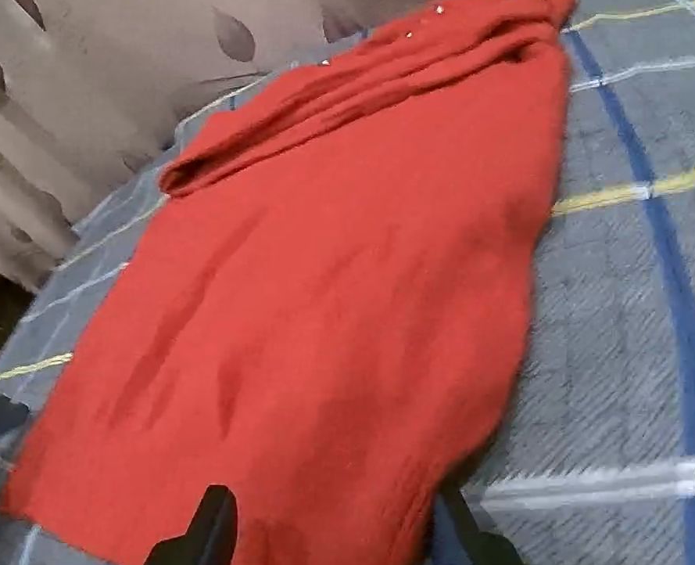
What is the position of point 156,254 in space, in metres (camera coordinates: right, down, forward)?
(-0.153, -0.027, 0.370)

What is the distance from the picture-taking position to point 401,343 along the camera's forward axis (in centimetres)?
14.4

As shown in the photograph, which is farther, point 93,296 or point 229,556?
point 93,296

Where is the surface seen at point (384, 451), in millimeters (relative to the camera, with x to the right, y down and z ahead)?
(10, 45, 123)

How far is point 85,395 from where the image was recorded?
27.4cm

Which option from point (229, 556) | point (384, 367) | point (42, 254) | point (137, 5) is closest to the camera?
point (229, 556)

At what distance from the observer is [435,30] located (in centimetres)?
37.9

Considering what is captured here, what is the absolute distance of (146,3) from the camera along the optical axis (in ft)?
1.811

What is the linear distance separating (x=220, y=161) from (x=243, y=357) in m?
0.281

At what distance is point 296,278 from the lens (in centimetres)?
22.0

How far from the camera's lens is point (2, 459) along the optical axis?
311 millimetres

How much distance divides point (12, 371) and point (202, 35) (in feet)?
1.668

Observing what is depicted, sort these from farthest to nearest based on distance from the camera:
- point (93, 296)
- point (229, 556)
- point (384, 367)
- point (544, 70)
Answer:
point (93, 296) → point (544, 70) → point (384, 367) → point (229, 556)

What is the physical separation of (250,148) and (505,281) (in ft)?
1.044

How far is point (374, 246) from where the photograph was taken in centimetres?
20.2

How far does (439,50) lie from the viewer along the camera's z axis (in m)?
0.332

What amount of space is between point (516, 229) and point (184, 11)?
610 millimetres

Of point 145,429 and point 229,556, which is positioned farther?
point 145,429

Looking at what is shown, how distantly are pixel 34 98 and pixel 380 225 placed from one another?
781mm

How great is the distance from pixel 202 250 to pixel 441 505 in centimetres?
25.5

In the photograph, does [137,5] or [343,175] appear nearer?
[343,175]

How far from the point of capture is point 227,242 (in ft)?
0.979

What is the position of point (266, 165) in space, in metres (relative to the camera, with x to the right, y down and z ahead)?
(-0.061, -0.093, 0.366)
